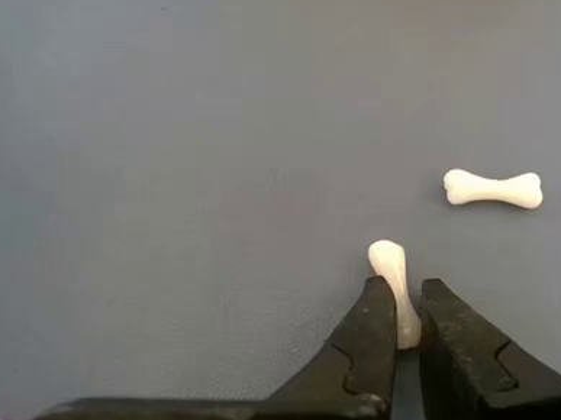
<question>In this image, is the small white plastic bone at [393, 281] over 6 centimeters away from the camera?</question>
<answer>yes</answer>
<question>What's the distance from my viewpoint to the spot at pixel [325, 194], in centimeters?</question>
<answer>Depth: 11.0 centimeters.</answer>
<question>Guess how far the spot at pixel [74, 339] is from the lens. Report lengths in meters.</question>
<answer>Depth: 0.103 meters.</answer>
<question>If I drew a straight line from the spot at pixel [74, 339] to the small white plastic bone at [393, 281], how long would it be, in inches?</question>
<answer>Looks like 2.7 inches.</answer>
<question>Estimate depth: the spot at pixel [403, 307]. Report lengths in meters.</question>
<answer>Somewhere near 0.087 meters.</answer>
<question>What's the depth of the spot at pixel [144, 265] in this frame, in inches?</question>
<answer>Its depth is about 4.2 inches.</answer>
